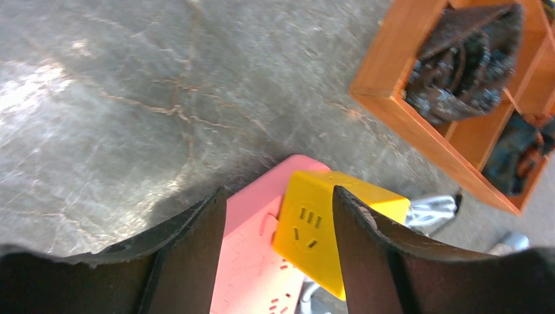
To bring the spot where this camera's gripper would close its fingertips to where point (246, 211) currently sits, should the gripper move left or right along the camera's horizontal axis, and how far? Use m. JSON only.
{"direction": "left", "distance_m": 0.021}

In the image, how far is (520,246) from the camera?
1.633 ft

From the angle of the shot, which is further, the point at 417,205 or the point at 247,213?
the point at 417,205

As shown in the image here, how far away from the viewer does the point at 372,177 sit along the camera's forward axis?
0.946 ft

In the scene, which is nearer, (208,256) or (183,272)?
(183,272)

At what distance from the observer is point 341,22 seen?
0.732 ft

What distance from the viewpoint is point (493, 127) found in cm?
30.2

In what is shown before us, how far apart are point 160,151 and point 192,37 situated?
0.074 m

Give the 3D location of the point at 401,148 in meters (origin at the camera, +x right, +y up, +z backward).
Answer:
(0.127, 0.010, -0.301)

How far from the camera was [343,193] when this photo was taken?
13.2cm

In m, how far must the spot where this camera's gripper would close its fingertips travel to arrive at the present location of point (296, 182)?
0.035

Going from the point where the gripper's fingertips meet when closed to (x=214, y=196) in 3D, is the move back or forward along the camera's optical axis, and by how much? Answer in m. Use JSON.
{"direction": "back", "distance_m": 0.021}

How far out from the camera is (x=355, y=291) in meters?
0.103

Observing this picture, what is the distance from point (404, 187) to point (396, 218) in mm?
162

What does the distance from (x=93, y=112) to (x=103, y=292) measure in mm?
139

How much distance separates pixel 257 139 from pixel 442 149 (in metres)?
0.176

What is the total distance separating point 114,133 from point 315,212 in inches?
5.01

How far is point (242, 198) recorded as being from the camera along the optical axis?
188mm

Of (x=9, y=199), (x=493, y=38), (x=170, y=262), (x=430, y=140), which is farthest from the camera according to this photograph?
(x=430, y=140)

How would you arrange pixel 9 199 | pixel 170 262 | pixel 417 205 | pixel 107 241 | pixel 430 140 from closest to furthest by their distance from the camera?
1. pixel 170 262
2. pixel 9 199
3. pixel 107 241
4. pixel 430 140
5. pixel 417 205

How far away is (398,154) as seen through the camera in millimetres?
300

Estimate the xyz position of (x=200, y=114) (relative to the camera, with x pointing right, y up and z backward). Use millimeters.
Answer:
(-54, 29, -187)

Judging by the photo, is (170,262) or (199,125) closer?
(170,262)

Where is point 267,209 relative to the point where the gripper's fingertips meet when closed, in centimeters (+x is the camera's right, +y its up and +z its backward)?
(-0.8, -1.5, -3.7)

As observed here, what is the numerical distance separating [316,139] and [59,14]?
18.1 cm

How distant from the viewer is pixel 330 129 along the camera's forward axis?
0.246m

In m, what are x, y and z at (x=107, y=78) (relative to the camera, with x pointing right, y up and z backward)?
(-0.097, 0.044, -0.156)
